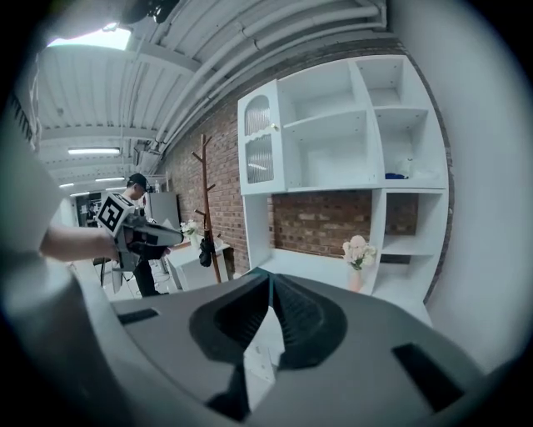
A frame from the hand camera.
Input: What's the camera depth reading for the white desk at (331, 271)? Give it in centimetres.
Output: 68.8
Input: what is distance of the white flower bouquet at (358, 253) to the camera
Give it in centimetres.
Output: 42.8
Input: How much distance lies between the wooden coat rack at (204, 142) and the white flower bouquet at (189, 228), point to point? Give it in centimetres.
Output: 82.4
